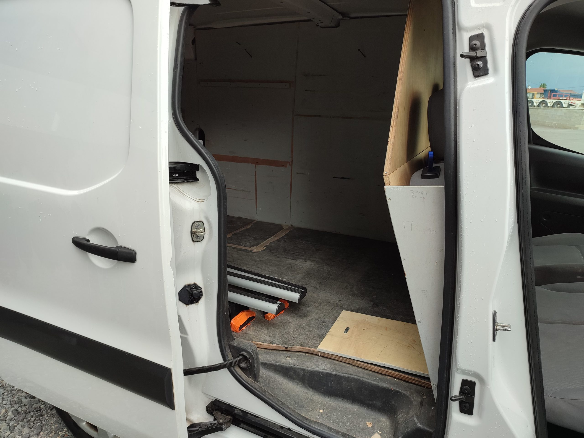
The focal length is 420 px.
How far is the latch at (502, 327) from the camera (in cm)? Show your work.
Edges: (494, 310), (494, 341)
Actual size ≈ 6.4 cm
Size in the image = 341 - 310 = 31 px
Distance from the camera = focal length × actual size / size in the image = 420 × 6.4 / 31 = 86.7 cm
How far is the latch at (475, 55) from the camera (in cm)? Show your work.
Edges: (471, 35), (477, 77)
Actual size ≈ 8.5 cm
Size in the image = √((477 - 471)² + (77 - 35)²) = 42 px
Distance from the camera = focal length × actual size / size in the image = 420 × 8.5 / 42 = 85.0 cm
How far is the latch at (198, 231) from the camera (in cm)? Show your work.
Edges: (197, 220), (197, 242)
Actual size ≈ 6.2 cm
Size in the image = 242 - 220 = 22 px
Distance from the camera = focal length × actual size / size in the image = 420 × 6.2 / 22 = 118.4 cm
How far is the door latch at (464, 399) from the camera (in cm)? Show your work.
Edges: (464, 378), (464, 413)
Actual size ≈ 7.5 cm
Size in the image = 413 - 378 = 35 px
Distance from the camera = focal length × actual size / size in the image = 420 × 7.5 / 35 = 90.0 cm
